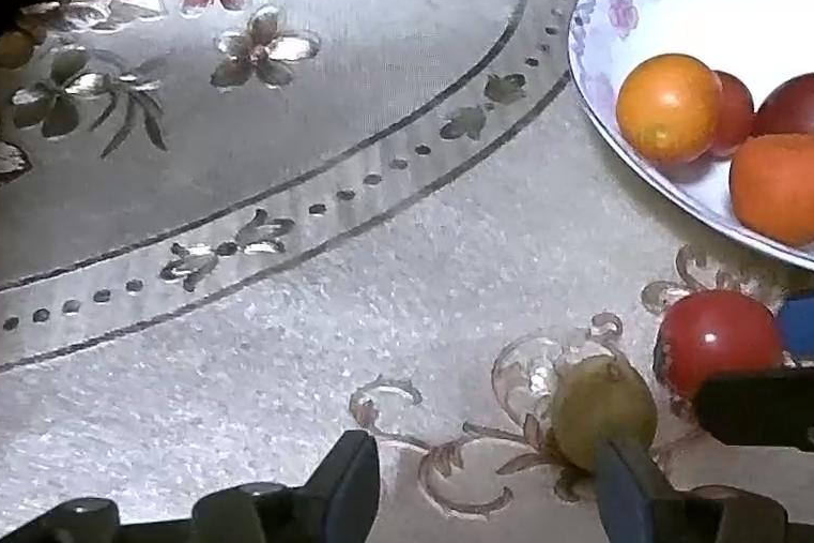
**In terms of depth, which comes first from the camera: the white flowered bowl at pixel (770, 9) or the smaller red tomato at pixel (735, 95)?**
the smaller red tomato

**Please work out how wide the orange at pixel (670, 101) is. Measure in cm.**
2.9cm

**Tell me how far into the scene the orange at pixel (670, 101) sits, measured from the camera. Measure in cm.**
21.0cm

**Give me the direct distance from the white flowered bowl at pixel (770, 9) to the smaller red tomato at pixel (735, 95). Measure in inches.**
3.7in

